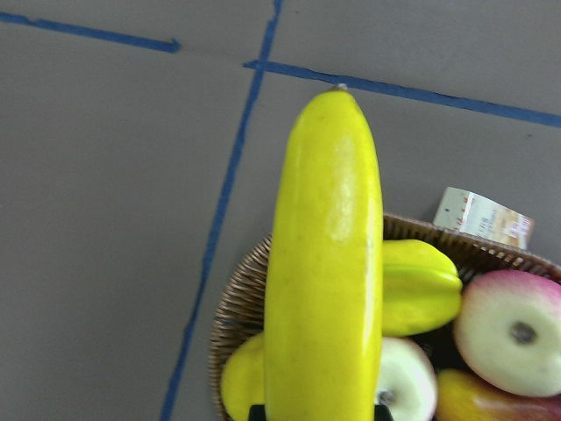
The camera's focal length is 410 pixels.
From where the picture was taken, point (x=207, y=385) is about 36.4 centimeters away.
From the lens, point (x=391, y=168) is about 35.9 centimeters away.
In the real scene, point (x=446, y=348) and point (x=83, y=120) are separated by 39.8 centimeters, point to point.
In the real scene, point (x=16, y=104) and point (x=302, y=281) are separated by 43.5 centimeters, point to point.
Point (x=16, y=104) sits 43.2 centimeters from the camera.
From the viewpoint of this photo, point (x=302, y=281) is 13.9 centimeters away.
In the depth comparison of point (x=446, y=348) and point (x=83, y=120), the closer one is point (x=446, y=348).
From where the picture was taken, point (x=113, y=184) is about 40.3 centimeters away.
